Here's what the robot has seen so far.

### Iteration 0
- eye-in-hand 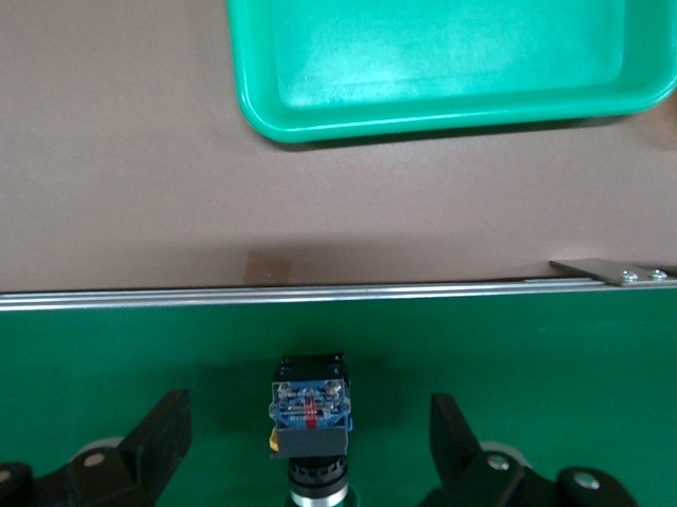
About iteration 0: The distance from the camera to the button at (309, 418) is 17.2 centimetres.

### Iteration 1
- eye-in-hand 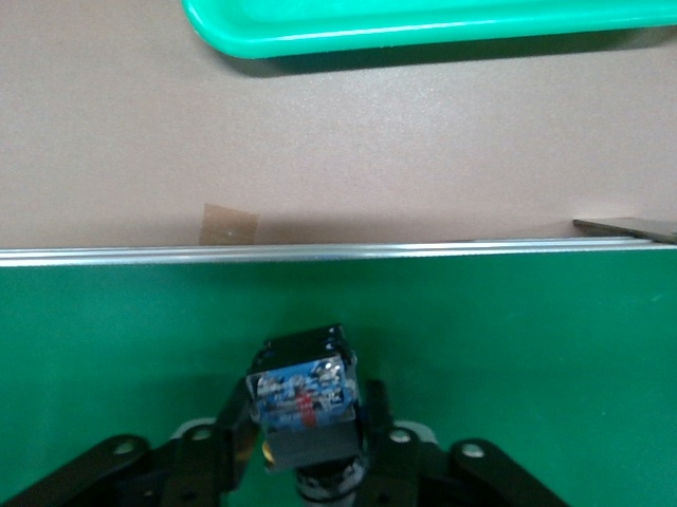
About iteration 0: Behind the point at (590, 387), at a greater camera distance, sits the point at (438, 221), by 5.7 centimetres.
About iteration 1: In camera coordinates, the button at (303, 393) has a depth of 13.2 centimetres.
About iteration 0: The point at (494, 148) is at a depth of 25.7 centimetres.
